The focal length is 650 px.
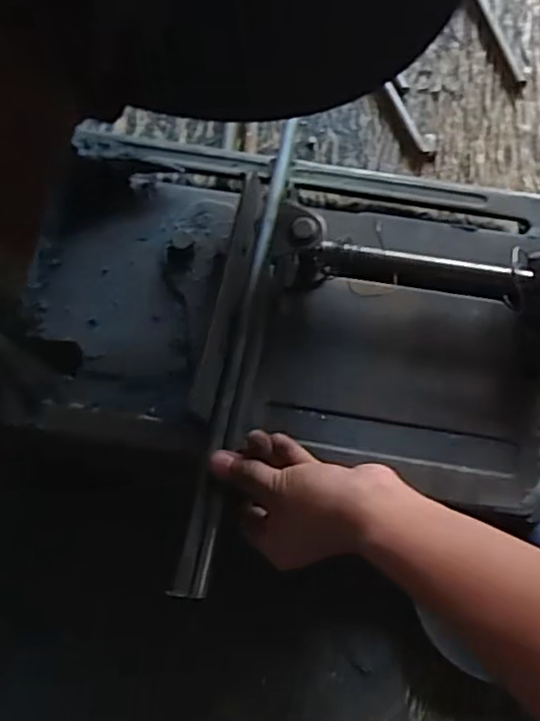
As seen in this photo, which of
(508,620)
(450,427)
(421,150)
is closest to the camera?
(508,620)

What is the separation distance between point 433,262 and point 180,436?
222mm

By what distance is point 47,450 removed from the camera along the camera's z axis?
1.566 feet

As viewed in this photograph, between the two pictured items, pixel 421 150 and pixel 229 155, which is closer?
pixel 229 155

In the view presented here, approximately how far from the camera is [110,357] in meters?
0.49

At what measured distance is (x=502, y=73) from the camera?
1.988ft

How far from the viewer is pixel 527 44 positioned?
2.013ft

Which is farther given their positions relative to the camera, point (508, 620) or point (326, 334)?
point (326, 334)

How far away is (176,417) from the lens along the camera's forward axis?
48.2cm

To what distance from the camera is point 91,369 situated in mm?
492

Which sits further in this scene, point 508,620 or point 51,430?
point 51,430

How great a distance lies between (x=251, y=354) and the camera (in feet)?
1.57

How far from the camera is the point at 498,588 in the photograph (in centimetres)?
31.5

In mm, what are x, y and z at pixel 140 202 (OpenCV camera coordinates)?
(-102, -126, 527)

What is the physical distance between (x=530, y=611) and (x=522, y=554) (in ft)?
0.12

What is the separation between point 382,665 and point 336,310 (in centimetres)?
27.0

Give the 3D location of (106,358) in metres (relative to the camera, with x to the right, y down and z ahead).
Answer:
(-0.120, -0.002, 0.495)

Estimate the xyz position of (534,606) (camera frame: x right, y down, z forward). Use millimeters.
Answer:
(127, 118, 303)

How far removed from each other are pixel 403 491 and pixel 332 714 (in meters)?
0.21

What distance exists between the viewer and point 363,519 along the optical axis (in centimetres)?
37.3

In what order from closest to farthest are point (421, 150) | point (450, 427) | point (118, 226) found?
point (450, 427), point (118, 226), point (421, 150)

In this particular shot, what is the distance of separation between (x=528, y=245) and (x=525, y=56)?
24.8 cm

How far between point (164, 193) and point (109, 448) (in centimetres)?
20.3
